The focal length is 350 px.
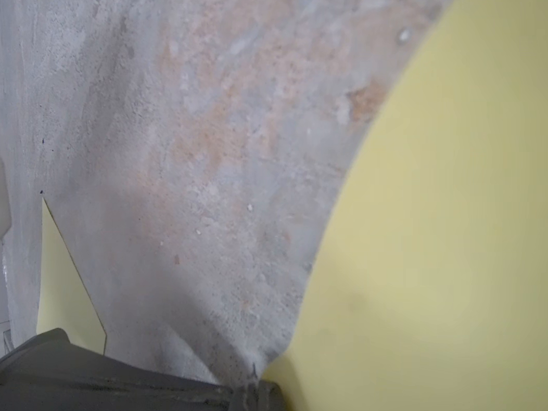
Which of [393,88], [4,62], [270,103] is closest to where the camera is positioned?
[393,88]

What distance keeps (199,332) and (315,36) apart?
0.097 m

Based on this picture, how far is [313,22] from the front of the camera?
0.078 meters

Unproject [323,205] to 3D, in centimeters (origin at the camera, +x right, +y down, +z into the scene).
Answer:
(1.1, 0.0, 8.1)

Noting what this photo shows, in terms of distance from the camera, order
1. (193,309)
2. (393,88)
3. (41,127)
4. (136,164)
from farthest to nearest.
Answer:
1. (41,127)
2. (136,164)
3. (193,309)
4. (393,88)

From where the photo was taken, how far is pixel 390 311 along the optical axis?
0.231 ft

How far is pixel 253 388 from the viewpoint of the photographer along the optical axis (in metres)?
0.093

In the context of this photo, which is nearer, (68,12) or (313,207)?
(313,207)

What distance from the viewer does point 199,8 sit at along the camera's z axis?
10.8 centimetres

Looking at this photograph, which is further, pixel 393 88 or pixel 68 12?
pixel 68 12

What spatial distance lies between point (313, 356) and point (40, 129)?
0.284 meters

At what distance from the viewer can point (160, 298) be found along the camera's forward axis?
0.144 metres

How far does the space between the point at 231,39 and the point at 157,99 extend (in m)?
0.046

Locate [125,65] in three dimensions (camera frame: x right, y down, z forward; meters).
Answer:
(-0.065, -0.057, 0.148)

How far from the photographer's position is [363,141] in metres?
0.072

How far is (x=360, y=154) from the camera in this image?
73 mm

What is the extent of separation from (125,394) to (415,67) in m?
0.105

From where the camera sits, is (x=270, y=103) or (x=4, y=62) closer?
(x=270, y=103)

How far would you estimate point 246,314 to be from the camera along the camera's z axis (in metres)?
0.105

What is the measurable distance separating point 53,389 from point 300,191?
0.094 meters

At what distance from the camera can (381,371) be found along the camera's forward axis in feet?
0.238

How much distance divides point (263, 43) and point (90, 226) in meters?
0.160

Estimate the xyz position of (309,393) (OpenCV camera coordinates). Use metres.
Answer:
(0.008, 0.043, 0.087)
